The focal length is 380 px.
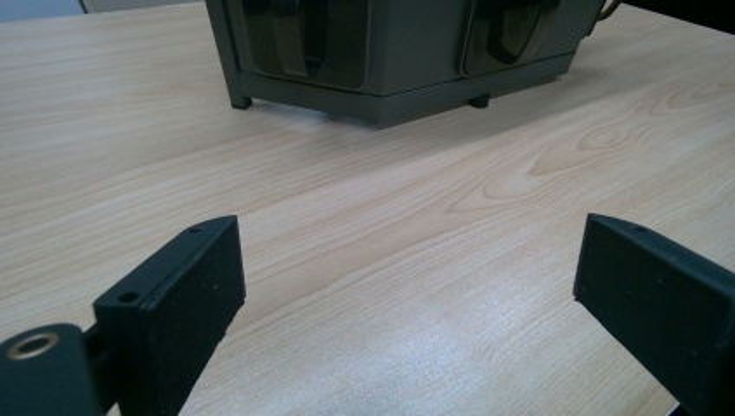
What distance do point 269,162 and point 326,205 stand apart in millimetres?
61

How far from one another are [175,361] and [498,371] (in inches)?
5.47

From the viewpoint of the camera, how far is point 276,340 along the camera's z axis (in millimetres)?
167

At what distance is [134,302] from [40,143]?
0.295m

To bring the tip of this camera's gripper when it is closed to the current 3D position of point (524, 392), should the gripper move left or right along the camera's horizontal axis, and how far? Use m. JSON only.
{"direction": "right", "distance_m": 0.056}

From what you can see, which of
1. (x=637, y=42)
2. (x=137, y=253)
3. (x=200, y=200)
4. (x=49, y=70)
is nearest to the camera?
(x=137, y=253)

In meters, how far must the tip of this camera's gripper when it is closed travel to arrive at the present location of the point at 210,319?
0.058

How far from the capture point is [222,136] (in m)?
0.287

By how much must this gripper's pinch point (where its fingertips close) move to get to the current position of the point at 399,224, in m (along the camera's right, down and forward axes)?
(0.009, 0.002, 0.113)

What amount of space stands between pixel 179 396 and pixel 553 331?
6.57 inches

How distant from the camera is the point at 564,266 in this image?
209 mm

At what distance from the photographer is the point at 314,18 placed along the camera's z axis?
0.235 m

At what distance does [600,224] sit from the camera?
0.089 meters

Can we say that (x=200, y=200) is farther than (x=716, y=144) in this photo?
No

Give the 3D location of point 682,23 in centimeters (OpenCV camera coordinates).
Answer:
(49.7, -29.3, 59.1)

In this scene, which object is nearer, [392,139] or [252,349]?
[252,349]

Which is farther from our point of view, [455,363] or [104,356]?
[455,363]

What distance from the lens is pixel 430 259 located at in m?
0.207

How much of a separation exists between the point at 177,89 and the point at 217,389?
0.935ft

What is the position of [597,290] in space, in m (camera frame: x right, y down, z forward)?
(0.056, 0.020, 0.092)

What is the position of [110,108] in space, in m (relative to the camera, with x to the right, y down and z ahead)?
(-0.212, -0.083, 0.308)

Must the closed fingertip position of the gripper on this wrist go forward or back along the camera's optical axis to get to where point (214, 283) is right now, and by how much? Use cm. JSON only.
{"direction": "back", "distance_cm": 3.6}

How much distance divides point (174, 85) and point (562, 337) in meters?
0.361

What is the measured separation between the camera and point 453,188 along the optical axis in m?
0.254

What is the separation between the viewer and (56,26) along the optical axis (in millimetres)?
431

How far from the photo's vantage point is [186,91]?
0.337 m

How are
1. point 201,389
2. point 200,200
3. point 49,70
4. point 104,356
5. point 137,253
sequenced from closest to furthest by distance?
point 104,356 < point 201,389 < point 137,253 < point 200,200 < point 49,70
